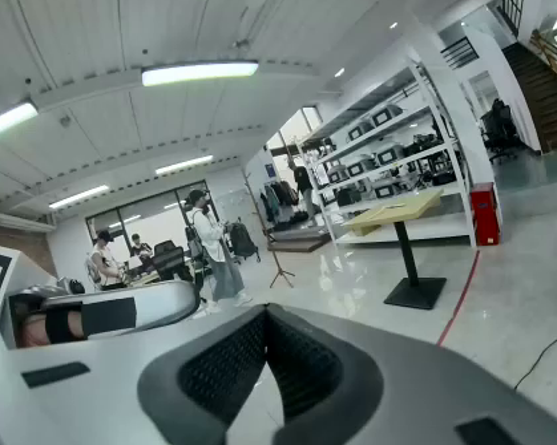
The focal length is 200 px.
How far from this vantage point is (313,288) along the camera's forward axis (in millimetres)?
2226

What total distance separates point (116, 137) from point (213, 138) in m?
1.824

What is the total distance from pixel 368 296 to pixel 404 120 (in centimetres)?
179.5

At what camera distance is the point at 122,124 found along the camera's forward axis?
6.799ft

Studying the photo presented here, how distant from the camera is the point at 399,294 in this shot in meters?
1.429

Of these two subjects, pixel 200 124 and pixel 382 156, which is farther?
pixel 200 124

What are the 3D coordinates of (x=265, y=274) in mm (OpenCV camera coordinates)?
(-225, 895, 3415)

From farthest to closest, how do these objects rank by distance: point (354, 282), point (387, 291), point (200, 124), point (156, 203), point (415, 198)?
1. point (156, 203)
2. point (200, 124)
3. point (354, 282)
4. point (387, 291)
5. point (415, 198)

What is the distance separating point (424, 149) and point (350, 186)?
1336 millimetres

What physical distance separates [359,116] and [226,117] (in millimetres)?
2211

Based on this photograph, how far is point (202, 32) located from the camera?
1.327 m

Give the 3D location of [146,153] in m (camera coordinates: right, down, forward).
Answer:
(-2.337, -1.203, 3.035)

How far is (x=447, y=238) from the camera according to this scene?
73.14 inches

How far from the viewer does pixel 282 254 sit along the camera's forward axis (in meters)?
4.345

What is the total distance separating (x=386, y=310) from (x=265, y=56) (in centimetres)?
294.4

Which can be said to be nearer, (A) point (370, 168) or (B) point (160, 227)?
(A) point (370, 168)

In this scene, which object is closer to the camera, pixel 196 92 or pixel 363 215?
pixel 363 215

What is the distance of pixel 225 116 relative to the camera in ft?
10.251

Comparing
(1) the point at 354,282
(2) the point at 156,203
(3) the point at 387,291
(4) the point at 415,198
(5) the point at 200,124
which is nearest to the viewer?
(4) the point at 415,198

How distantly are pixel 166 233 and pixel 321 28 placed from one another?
4920mm

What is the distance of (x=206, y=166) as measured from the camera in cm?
468.8

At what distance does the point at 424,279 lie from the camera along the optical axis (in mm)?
1428

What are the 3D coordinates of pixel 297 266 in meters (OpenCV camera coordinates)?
(0.300, 0.709, 3.213)
